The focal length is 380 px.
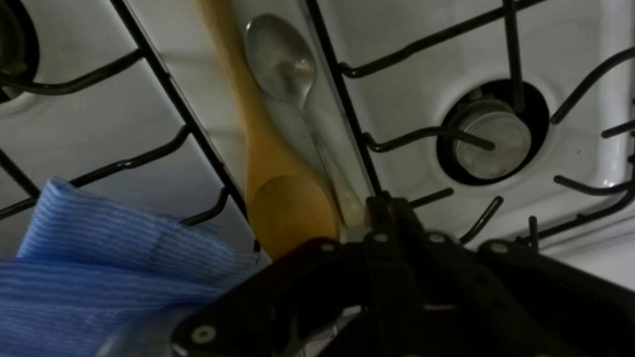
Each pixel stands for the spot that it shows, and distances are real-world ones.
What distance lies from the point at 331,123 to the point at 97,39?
17.3cm

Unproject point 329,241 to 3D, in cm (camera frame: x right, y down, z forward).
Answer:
(0.4, 2.1, 12.2)

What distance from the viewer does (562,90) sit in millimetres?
321

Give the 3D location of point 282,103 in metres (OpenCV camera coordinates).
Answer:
(-0.024, -0.051, 0.256)

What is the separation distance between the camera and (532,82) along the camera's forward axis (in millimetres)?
314

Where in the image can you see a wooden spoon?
[291,207]

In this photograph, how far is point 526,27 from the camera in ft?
0.959

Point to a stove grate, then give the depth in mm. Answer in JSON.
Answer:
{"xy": [340, 87], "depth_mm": 278}

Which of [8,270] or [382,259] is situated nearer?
[382,259]

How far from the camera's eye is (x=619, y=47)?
0.302 metres

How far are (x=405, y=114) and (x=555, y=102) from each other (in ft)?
0.432

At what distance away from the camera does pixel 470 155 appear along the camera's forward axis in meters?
0.323

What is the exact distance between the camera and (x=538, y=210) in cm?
38.4

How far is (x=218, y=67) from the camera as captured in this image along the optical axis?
0.253 m

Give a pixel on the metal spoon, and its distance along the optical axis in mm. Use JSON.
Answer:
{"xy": [280, 59], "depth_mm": 245}

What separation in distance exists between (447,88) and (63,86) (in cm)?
27.4

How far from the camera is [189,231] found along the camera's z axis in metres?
0.281

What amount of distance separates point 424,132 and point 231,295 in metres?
0.214

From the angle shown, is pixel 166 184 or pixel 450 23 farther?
pixel 166 184
